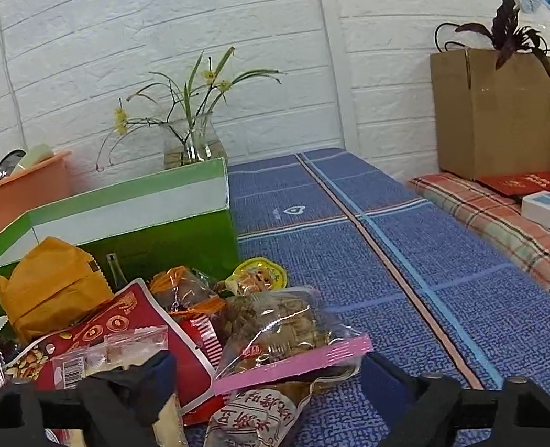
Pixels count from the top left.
**I'd like to know which is nearer the camera: the point at (295, 247) or the point at (23, 276).
Options: the point at (23, 276) | the point at (295, 247)**
the point at (23, 276)

**What's the camera's distance to the point at (505, 6)?
Options: 12 in | 22 in**
22 in

**quick check: the point at (116, 239) or the point at (186, 6) closer to cam?
Options: the point at (186, 6) | the point at (116, 239)**
the point at (116, 239)

**Judge whether the point at (507, 108) lies more than 11 in away from the camera.
Options: No | Yes**
Yes

**How far is the point at (276, 98) from me, looking through this camera?
Options: 43 in | 29 in**
29 in

**How far off is the point at (116, 239) from the point at (276, 98)?
Options: 13 in | 22 in**
22 in

